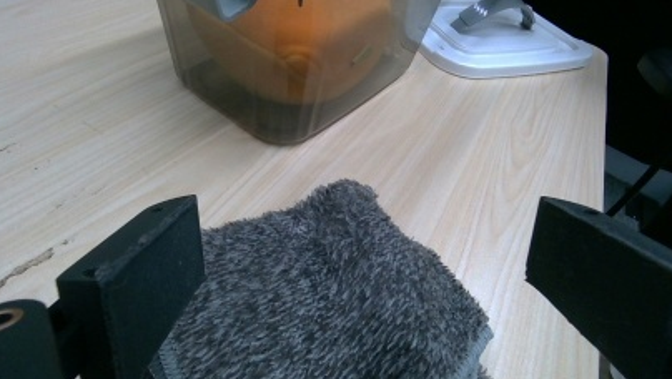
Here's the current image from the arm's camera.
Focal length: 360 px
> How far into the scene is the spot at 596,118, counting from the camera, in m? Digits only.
0.365
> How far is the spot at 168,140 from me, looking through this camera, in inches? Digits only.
9.4
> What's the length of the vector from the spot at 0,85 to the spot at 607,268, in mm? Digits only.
342
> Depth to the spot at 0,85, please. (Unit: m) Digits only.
0.244
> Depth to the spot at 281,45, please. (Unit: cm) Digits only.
19.5
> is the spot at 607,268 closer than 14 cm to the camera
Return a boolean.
true
